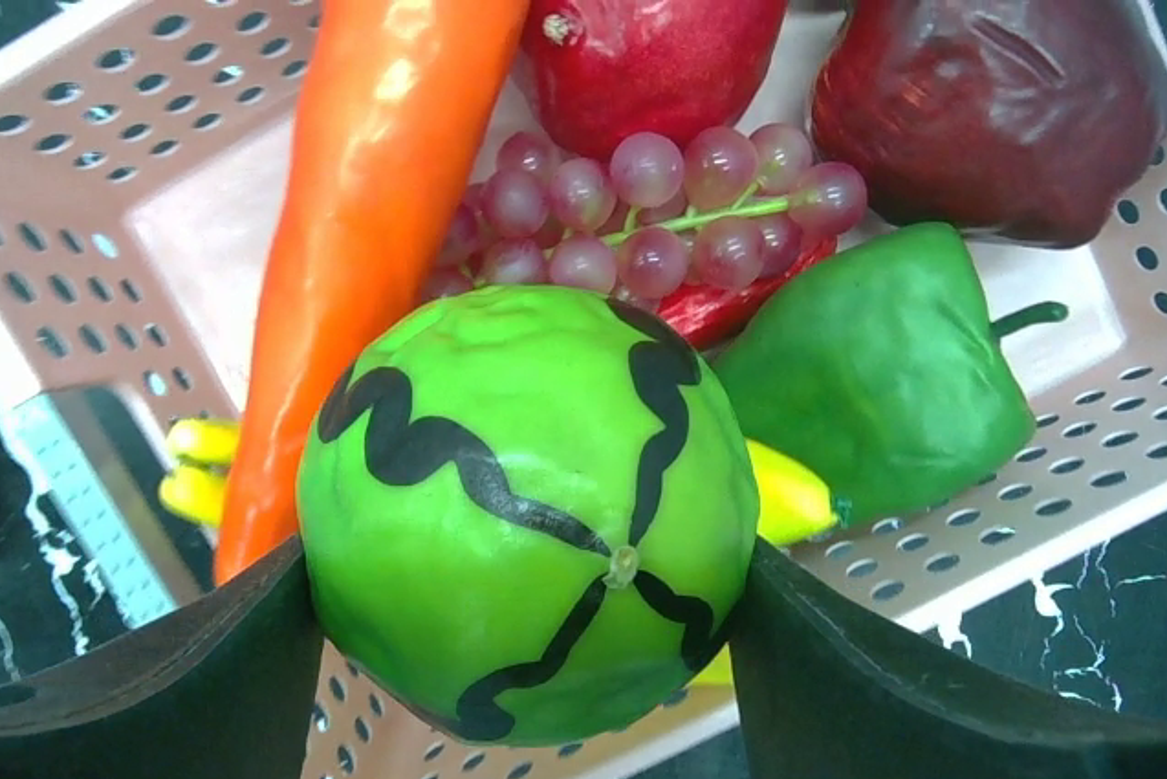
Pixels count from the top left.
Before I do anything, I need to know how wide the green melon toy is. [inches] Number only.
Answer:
2.5
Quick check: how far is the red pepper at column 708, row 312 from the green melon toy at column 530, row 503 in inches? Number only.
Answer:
5.2
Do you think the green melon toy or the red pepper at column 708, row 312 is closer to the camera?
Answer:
green melon toy
